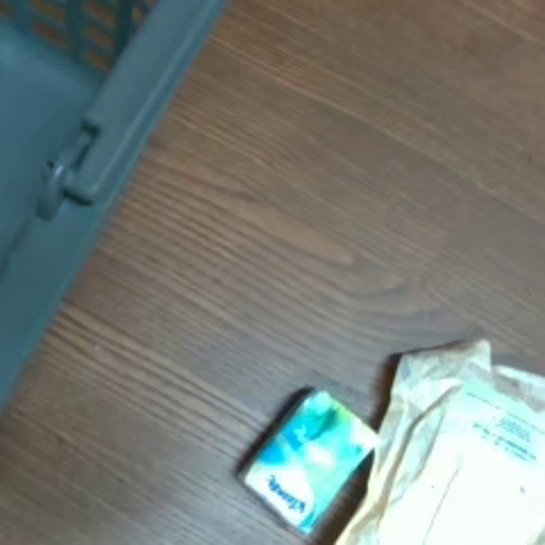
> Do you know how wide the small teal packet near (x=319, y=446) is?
Approximately 5.0 cm.
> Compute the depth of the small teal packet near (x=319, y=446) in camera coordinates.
Approximately 44.0 cm.
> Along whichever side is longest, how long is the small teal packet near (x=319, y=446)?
Approximately 7.3 cm.
